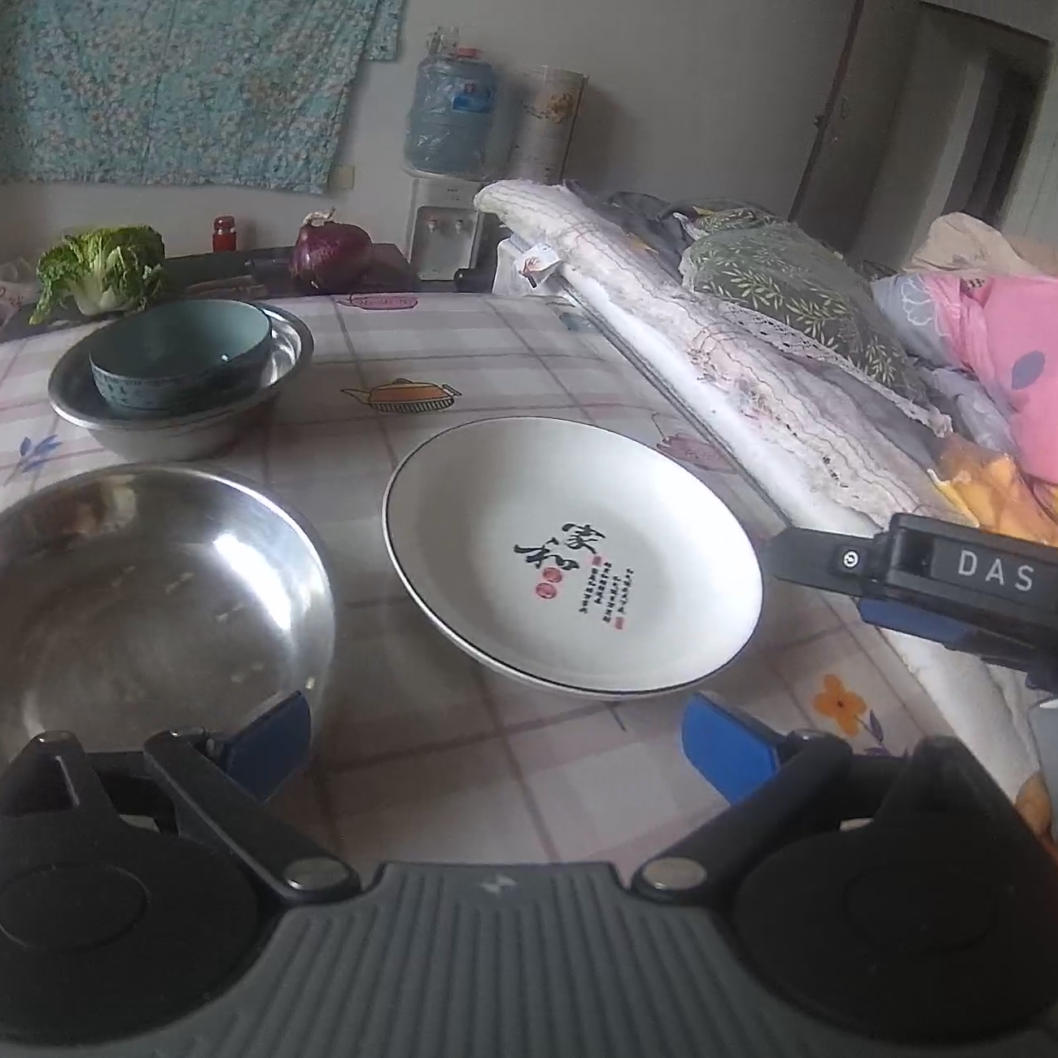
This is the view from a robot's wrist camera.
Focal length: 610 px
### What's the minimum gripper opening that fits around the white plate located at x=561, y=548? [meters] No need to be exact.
~0.18 meters.

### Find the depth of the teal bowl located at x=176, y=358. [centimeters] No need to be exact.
~35 centimeters.

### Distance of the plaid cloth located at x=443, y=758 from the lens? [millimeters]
~223 millimeters.

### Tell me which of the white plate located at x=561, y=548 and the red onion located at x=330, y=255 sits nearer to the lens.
The white plate.

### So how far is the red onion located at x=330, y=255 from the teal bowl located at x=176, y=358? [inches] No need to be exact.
~13 inches.

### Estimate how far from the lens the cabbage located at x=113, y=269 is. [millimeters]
~506 millimeters.

